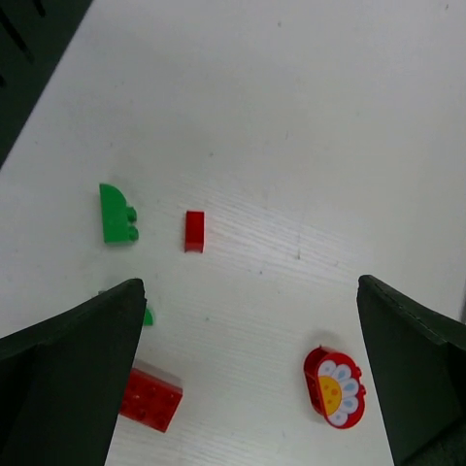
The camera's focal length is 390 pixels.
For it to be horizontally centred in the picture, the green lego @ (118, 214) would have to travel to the right.
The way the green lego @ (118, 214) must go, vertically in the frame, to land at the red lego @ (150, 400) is down.
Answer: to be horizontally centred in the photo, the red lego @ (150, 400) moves right.
